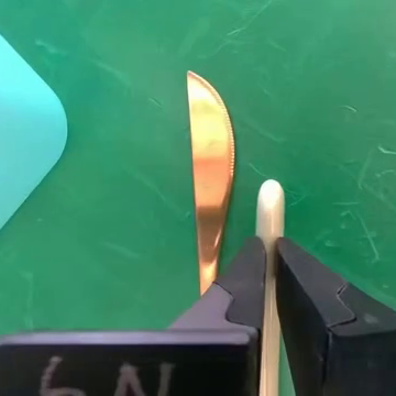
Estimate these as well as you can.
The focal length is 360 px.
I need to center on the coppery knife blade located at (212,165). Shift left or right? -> My answer: left.
